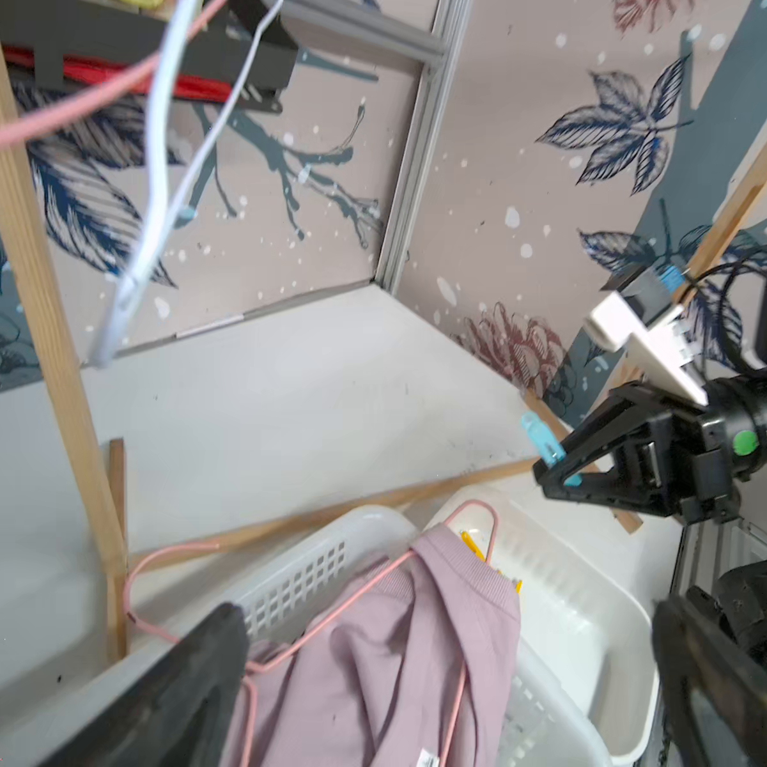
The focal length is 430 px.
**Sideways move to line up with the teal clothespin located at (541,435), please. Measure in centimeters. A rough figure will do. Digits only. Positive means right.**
7

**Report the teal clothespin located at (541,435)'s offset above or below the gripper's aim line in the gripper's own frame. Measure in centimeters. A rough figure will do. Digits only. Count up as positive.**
-8

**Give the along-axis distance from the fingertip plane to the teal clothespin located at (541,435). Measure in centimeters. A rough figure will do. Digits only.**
18

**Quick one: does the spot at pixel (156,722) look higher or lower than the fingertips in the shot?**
lower

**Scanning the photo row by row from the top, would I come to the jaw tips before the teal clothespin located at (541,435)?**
no

